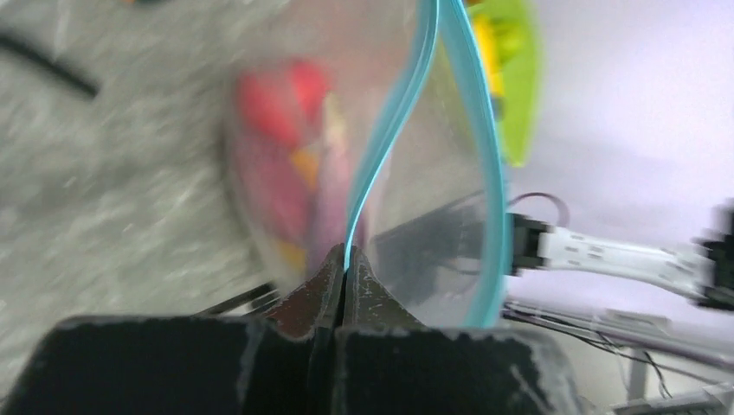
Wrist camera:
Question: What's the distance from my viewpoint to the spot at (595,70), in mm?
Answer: 674 millimeters

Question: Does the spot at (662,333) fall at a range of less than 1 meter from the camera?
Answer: Yes

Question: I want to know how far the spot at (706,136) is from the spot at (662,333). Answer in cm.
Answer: 37.1 centimeters

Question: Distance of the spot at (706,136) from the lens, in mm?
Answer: 598 millimeters

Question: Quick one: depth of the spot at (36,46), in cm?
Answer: 21.6 centimeters

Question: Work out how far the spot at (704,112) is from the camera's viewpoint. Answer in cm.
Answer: 59.3 centimeters

